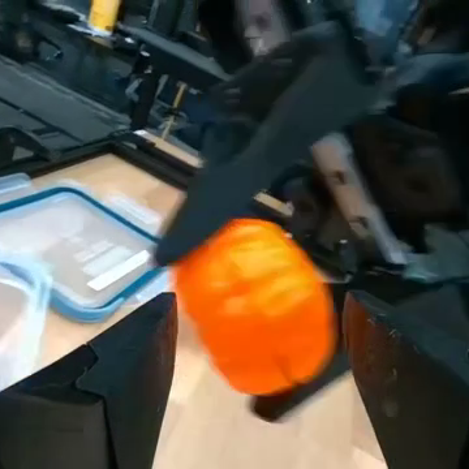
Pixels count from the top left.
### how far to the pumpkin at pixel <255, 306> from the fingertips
1.0 centimeters

